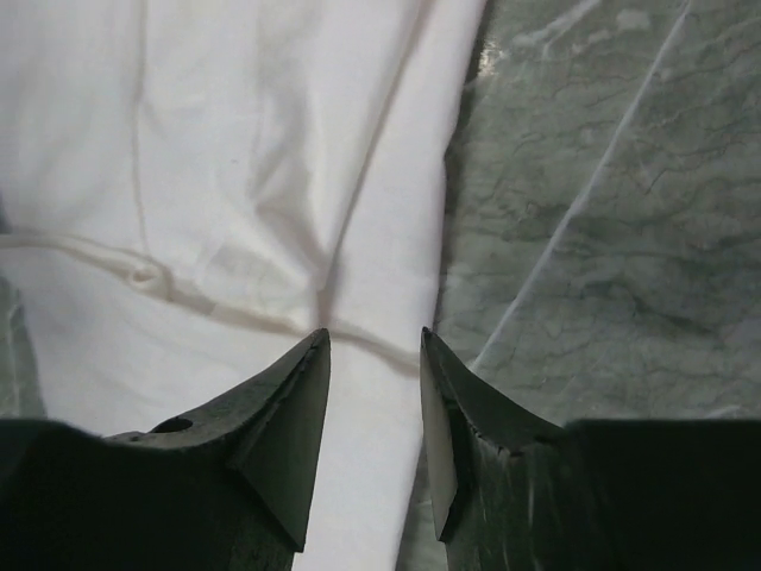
the white cloth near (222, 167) approach depth from the jaw tips:
8.6 cm
required lateral move for the white cloth:
left
